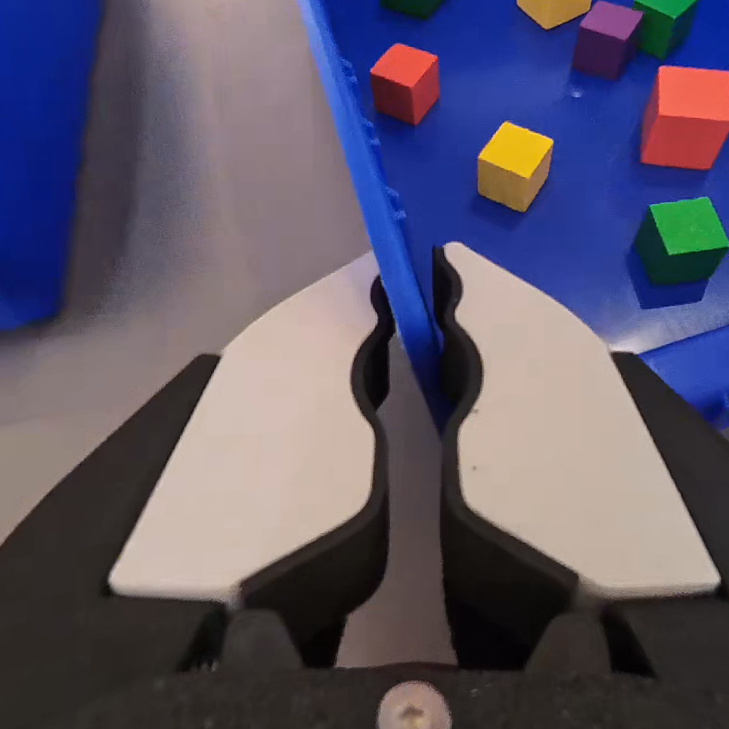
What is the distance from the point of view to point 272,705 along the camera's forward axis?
0.178 feet

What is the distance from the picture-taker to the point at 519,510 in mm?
71

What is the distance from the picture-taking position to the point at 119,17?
29.5 centimetres

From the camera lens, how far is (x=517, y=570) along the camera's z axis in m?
0.068

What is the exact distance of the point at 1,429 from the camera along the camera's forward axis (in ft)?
0.688

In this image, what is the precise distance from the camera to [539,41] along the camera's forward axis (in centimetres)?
25.0

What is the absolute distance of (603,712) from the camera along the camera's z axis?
0.168ft

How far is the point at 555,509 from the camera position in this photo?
0.071 meters
